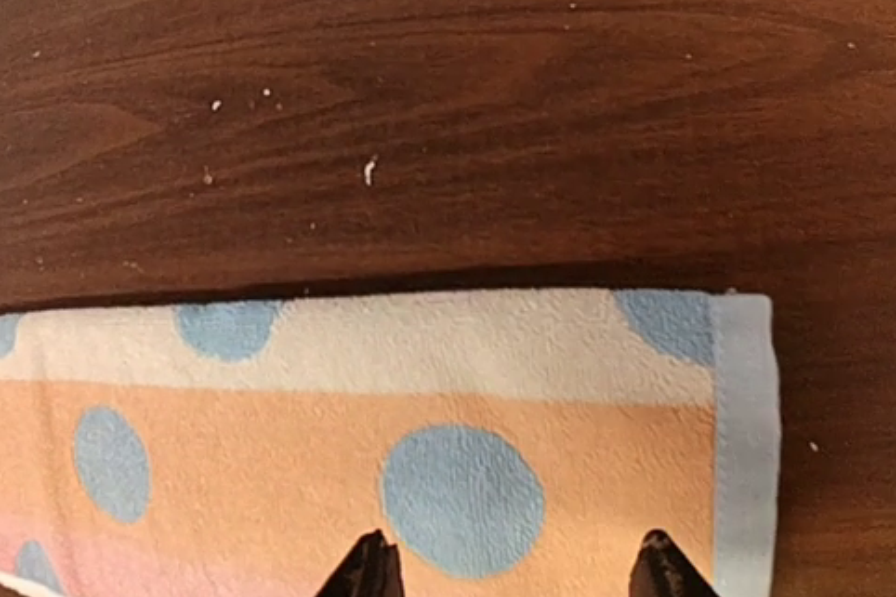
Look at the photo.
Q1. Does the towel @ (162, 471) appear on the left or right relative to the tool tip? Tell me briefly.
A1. Measured against the claw, the towel @ (162, 471) lies left.

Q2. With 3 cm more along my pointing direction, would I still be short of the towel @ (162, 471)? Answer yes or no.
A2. yes

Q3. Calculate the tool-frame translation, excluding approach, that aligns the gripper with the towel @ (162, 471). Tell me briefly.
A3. Move the gripper 11.8 cm left and 6.2 cm down.

